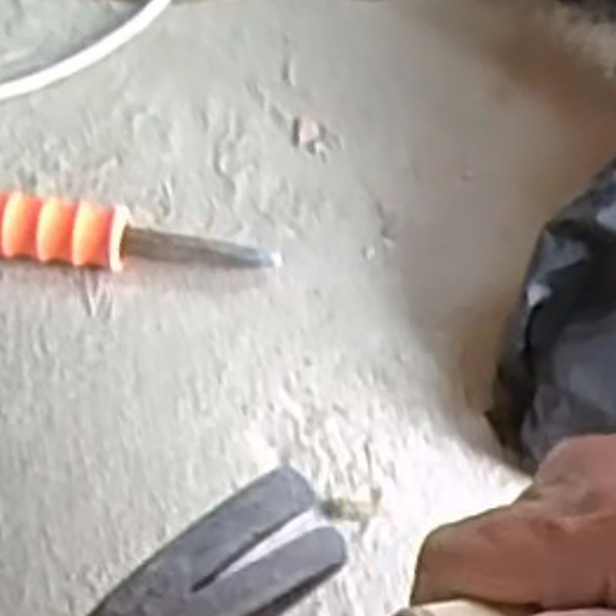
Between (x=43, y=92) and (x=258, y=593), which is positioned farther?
(x=43, y=92)

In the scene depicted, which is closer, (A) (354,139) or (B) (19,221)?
(B) (19,221)

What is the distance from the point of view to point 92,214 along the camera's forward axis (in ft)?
2.227

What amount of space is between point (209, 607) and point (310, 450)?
0.379 m

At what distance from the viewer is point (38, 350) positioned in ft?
2.143

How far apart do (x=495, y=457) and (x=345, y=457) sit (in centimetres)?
7.1

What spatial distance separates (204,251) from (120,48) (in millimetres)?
165

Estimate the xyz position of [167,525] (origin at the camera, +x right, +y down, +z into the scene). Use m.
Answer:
(-0.062, 0.096, 0.608)

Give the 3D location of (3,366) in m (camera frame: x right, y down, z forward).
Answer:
(-0.144, 0.027, 0.647)

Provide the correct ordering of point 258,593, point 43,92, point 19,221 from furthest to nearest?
point 43,92 > point 19,221 > point 258,593

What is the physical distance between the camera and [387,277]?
0.703 metres

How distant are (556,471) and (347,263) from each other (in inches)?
14.33

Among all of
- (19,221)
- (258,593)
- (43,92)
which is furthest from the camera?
(43,92)

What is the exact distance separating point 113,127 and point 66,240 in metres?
0.099

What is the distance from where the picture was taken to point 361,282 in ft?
2.291

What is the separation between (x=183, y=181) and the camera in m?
0.728

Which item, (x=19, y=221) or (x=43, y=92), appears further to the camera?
(x=43, y=92)

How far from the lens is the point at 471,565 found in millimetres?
340

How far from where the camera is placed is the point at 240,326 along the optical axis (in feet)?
2.192

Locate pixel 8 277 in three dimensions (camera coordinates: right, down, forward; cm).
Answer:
(-14.9, -1.5, 67.7)

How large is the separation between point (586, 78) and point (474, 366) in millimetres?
226

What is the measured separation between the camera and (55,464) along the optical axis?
61.8cm

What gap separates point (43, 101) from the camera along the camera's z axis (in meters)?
0.749
